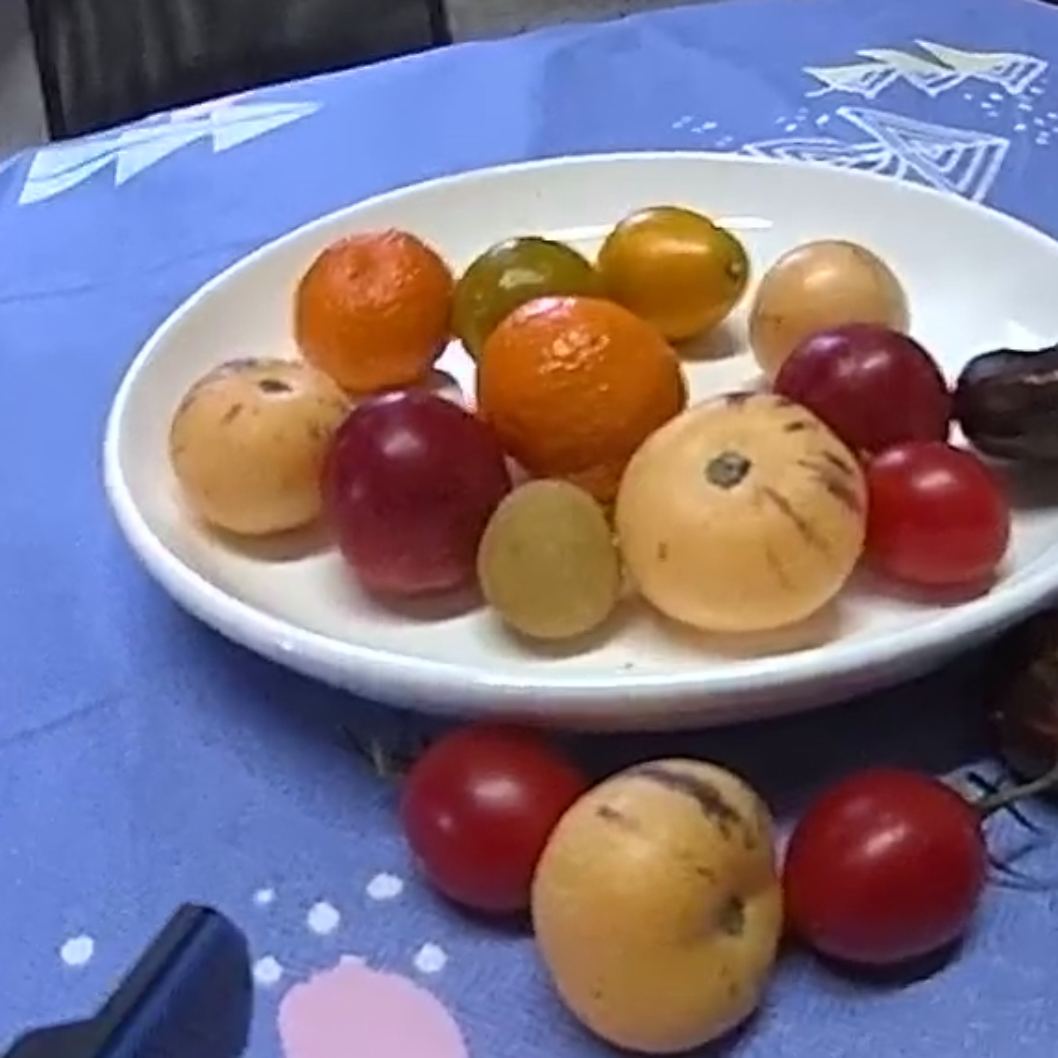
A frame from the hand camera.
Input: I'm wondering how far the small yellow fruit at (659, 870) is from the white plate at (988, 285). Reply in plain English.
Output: Around 22.8 cm, point to point.
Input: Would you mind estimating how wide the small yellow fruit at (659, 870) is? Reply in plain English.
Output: I'd say 3.5 cm.
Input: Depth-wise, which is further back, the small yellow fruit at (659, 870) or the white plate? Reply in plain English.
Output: That's the white plate.
